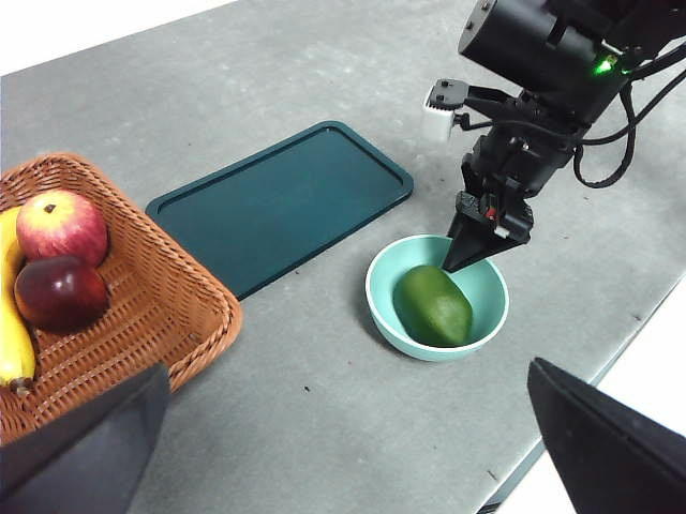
the avocado est. width: 5.4 centimetres
the peach-like fruit at 62,227 → the wicker basket at 129,321 length: 9.6 centimetres
distant one of the dark tray, the avocado: the dark tray
the wicker basket camera range: 42.7 centimetres
